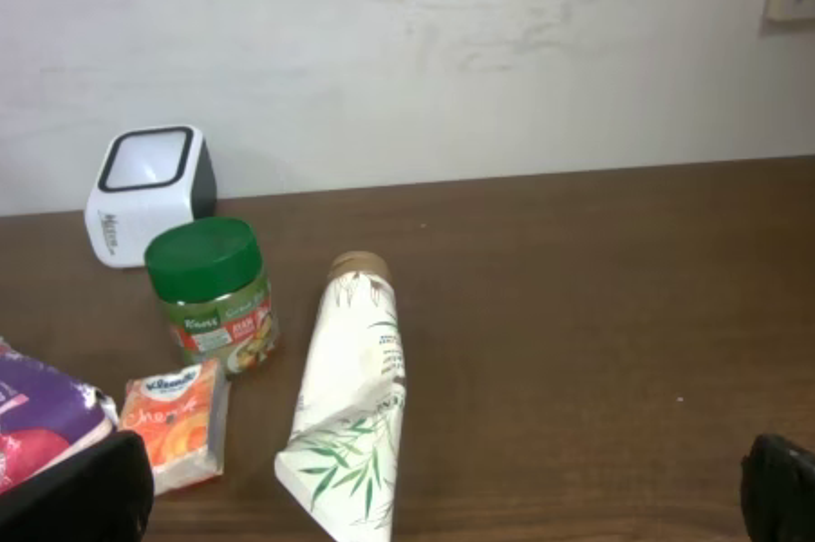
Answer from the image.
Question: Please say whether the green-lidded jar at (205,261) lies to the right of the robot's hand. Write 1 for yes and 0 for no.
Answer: 0

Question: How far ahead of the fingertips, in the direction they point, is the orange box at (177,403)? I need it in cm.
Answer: 18.5 cm

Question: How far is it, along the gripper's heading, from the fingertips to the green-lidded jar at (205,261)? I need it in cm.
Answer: 23.4 cm

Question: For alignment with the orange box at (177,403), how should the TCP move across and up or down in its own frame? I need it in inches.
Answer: Left by 5.7 in and down by 5.5 in

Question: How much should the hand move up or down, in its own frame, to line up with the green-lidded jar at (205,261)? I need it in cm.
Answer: Down by 7.6 cm

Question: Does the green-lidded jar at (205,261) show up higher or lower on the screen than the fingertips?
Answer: Higher

